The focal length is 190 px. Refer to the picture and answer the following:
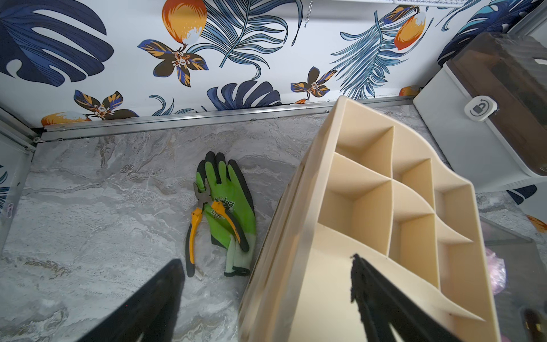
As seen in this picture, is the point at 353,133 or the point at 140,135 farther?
the point at 140,135

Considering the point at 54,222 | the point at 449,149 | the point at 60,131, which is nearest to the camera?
the point at 54,222

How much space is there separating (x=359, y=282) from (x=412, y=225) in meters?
0.105

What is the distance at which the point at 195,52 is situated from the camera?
384 millimetres

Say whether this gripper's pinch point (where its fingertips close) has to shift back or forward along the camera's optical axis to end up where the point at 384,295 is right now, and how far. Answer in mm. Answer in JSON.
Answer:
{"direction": "back", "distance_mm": 20}

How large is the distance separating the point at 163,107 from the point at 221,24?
24.4 cm

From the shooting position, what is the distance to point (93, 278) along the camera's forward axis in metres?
0.307

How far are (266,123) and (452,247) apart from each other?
1.340 ft

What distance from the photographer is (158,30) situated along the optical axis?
1.097ft

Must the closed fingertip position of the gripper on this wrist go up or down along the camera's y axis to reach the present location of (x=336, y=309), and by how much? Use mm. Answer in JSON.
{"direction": "down", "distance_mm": 51}

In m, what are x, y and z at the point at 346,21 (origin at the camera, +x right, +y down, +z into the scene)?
(0.164, -0.278, 0.405)

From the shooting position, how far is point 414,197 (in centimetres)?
14.5

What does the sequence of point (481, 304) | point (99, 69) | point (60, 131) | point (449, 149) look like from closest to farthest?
1. point (481, 304)
2. point (99, 69)
3. point (60, 131)
4. point (449, 149)

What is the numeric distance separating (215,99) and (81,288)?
0.422m

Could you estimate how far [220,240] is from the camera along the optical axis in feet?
1.151

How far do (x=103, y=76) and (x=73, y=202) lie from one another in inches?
9.16

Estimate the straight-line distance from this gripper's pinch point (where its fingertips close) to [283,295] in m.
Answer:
0.014

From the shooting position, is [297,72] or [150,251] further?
[297,72]

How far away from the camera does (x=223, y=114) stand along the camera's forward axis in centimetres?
50.0

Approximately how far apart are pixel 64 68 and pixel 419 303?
1.940 feet

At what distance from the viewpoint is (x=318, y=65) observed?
0.488 m

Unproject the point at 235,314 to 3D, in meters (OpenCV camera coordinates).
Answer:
(-0.056, 0.235, 0.314)

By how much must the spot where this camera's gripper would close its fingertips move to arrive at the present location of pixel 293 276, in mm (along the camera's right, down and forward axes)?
(13, 5, 3)

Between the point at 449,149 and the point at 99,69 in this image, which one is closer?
the point at 99,69

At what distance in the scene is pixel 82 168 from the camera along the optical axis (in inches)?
15.03

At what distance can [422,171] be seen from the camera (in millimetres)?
181

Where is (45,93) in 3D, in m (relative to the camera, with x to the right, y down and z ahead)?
(-0.442, -0.125, 0.376)
